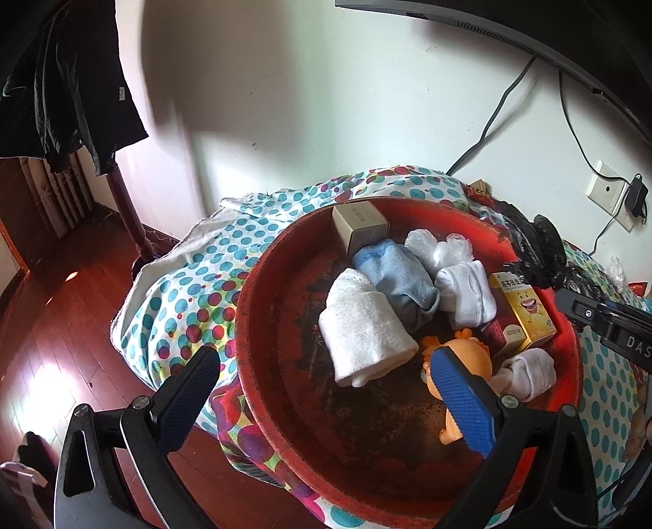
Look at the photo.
Tell me which of pixel x=313, y=169 and pixel x=462, y=186 is more distant from the lens.
(1) pixel x=313, y=169
(2) pixel x=462, y=186

1

Taking depth into account, what's the distance between pixel x=329, y=174 and pixel x=161, y=121?
(1) 25.4 in
(2) 15.5 in
(3) 9.5 in

1

How much farther off is pixel x=299, y=112 than pixel x=419, y=401?
(1) 21.1 in
(2) 11.1 in

2

What's the length of the vector from pixel x=462, y=186 to pixel x=299, y=112?
(1) 26.8 in
(2) 96.4 in
(3) 50.8 in
(4) 14.1 in

4

depth of pixel x=161, y=121
(1) 5.9 in
(2) 46.8 in
(3) 23.4 in
(4) 11.7 in

3

Depth-wise, pixel x=329, y=174 or pixel x=375, y=242: which comes first?
(1) pixel x=329, y=174
(2) pixel x=375, y=242

2

Calculate the distance from pixel x=313, y=169 to pixel x=375, y=242.
(1) 14.1 in
(2) 3.7 in
(3) 7.2 in
(4) 27.6 in

1

